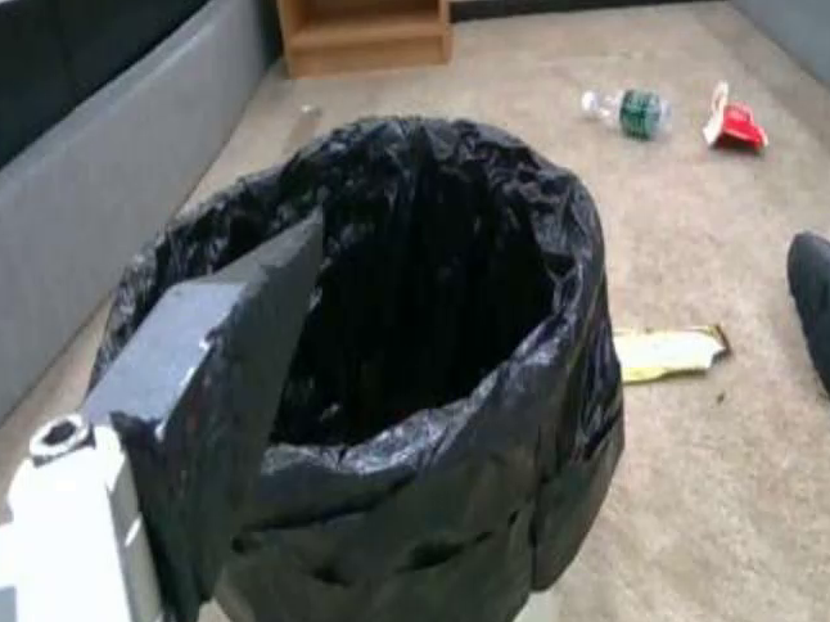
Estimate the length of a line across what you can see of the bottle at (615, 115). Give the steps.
Real span ≈ 16.5 cm
Edge pixels: (586, 115), (670, 115)
Span in the image = 670 - 586 = 84 px
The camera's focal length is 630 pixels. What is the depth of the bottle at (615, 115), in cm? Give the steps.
Depth = focal length * real span / span in the image = 630 * 16.5 / 84 = 123.8 cm
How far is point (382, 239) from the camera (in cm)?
45.6
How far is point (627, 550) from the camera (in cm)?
55.3
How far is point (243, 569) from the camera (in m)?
0.26
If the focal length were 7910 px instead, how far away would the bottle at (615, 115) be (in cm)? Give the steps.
Depth = focal length * real span / span in the image = 7910 * 16.5 / 84 = 1553.8 cm
